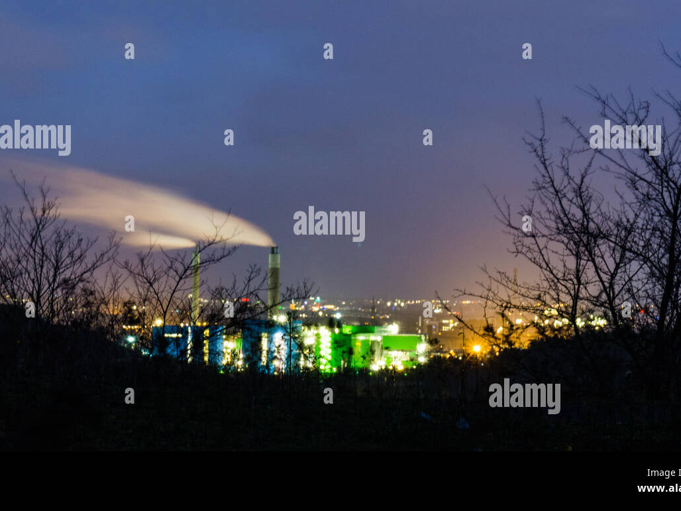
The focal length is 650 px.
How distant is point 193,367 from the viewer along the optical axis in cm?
921

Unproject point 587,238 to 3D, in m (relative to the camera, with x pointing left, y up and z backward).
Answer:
(-3.27, 0.22, -8.61)

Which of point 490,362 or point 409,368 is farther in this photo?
point 409,368

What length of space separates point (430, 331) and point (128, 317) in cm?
4068

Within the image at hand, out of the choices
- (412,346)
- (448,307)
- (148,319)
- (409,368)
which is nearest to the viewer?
(448,307)

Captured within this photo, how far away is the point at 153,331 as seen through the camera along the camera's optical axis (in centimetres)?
1070

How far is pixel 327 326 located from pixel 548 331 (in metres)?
5.34

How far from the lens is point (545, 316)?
8.86 meters

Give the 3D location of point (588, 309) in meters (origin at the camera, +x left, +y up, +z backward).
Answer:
(-3.36, -0.74, -8.81)

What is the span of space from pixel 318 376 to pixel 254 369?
122 cm

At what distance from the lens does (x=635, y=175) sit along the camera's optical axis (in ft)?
28.7

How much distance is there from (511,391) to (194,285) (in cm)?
627

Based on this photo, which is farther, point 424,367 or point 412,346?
point 412,346

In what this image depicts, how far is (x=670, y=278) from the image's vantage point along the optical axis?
8.41 metres

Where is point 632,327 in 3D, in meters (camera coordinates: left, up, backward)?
(-3.92, -0.96, -8.73)

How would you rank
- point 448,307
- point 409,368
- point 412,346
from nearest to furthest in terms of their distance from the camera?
point 448,307
point 409,368
point 412,346

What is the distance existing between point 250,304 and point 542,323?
15.5 feet

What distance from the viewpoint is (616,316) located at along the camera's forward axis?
28.5 ft

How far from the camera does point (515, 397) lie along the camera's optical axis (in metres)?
8.68

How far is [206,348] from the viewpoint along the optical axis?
12.2 metres

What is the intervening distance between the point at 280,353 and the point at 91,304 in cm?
368

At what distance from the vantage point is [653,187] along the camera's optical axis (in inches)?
341
